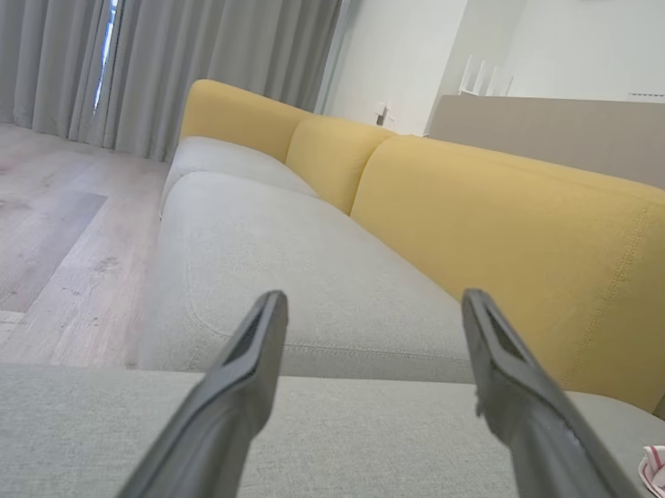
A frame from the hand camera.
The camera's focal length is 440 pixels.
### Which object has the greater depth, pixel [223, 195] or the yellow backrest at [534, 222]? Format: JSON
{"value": "pixel [223, 195]"}

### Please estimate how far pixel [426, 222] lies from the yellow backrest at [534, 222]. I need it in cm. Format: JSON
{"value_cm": 37.7}

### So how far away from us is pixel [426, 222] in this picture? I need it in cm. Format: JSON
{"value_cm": 116.6}

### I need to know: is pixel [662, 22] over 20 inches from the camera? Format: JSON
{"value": true}

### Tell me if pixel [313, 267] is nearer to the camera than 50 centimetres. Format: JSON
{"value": false}

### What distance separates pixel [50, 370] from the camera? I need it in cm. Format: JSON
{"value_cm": 34.4}

